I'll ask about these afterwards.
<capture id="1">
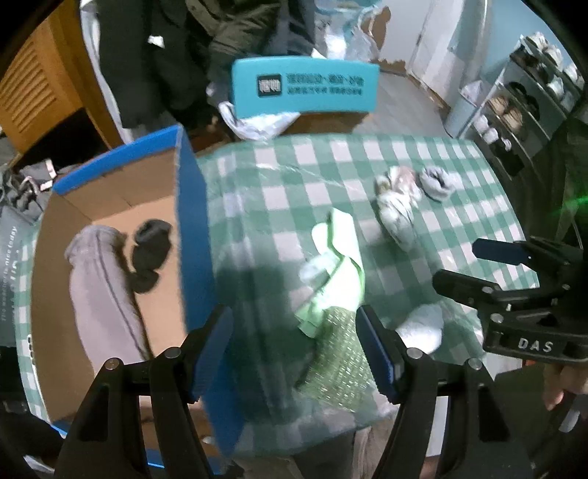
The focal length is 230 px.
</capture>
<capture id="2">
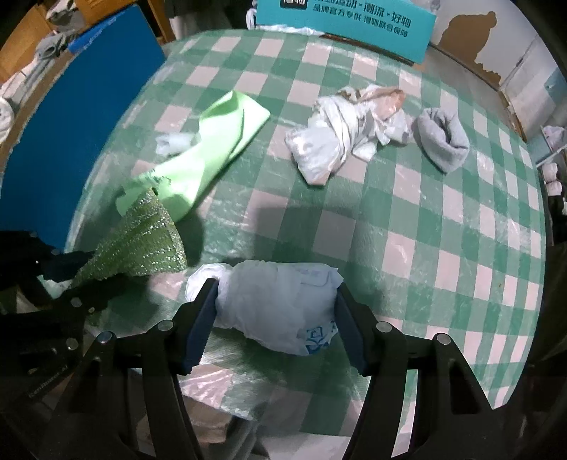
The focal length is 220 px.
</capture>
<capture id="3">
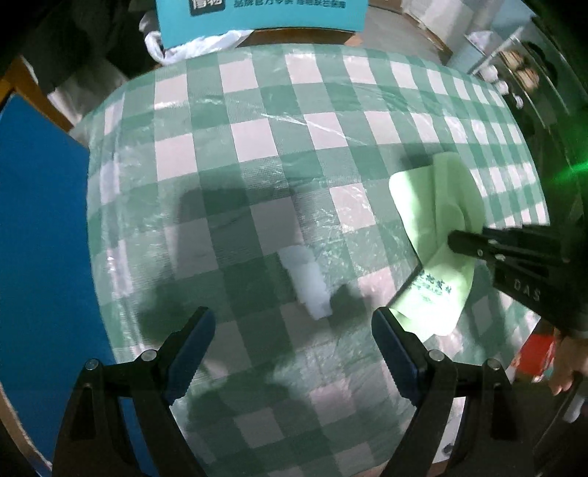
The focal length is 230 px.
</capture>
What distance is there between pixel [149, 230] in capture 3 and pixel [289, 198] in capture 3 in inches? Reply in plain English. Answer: I get 3.9 inches.
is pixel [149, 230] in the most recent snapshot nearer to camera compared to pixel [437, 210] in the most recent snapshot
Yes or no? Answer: Yes
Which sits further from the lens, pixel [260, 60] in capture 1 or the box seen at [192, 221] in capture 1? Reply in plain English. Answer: Pixel [260, 60] in capture 1, by depth.
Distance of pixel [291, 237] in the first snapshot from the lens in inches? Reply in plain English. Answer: Roughly 10.7 inches.
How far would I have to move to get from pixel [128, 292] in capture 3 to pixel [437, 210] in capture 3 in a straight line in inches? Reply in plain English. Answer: I'd say 9.8 inches.
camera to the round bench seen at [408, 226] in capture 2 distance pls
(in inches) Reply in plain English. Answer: It's 6.5 inches away.
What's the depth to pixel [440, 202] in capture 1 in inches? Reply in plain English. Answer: 13.0 inches from the camera.
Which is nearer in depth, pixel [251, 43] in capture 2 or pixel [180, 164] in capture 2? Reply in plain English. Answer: Pretty sure it's pixel [180, 164] in capture 2.
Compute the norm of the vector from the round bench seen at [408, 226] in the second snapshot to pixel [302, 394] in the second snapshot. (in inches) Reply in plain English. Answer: My estimate is 6.3 inches.
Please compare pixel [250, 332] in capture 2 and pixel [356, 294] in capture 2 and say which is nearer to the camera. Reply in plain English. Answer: Pixel [250, 332] in capture 2, by the look of it.
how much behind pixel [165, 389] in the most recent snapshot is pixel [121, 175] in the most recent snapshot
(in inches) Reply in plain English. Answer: by 2.6 inches
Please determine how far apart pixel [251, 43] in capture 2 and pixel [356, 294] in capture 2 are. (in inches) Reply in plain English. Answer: roughly 12.1 inches
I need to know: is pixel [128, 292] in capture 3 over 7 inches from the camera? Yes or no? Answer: No
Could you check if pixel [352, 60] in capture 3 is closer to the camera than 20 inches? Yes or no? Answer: Yes
